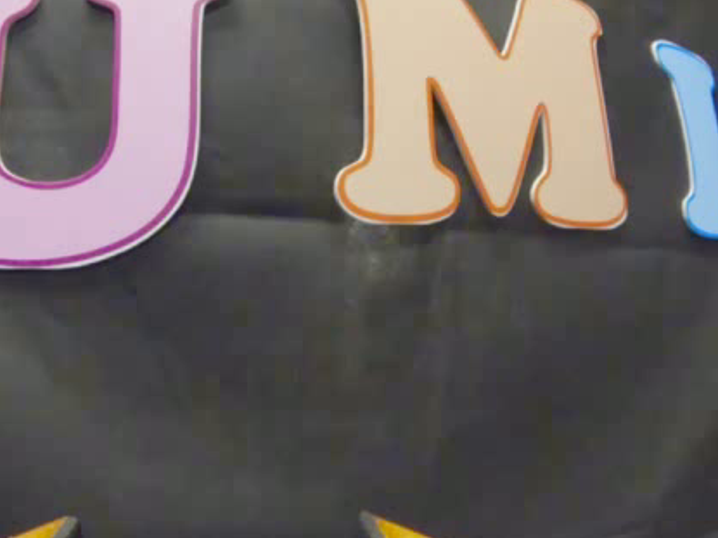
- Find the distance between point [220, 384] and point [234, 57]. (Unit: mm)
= 287
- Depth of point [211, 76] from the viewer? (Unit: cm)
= 39.6
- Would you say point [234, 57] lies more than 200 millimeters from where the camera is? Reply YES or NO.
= YES.
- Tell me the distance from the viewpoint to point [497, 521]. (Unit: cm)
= 48.8
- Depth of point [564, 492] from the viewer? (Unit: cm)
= 51.3
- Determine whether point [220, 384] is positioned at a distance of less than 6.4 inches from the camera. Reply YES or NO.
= NO.
